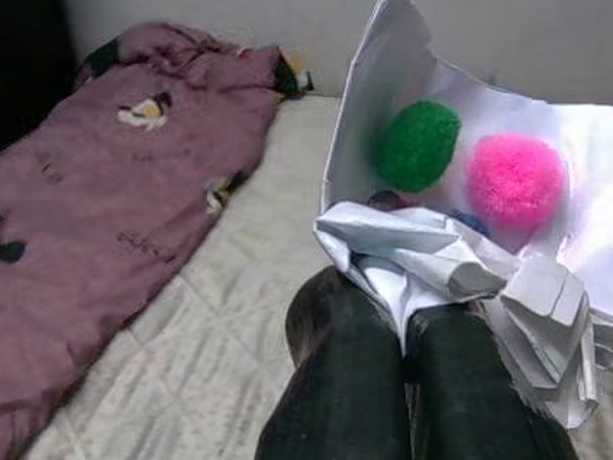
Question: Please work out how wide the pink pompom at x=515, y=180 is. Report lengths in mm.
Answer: Around 21 millimetres, I'd say.

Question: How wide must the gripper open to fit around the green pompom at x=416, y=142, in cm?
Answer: Close to 1.5 centimetres.

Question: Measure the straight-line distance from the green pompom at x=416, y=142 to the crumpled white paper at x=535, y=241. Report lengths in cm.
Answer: 3.3 centimetres or so.

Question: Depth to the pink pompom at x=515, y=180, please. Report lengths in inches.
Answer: The camera is 4.8 inches from the pink pompom at x=515, y=180.

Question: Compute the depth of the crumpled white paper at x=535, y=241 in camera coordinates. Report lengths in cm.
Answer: Roughly 12.3 centimetres from the viewpoint.

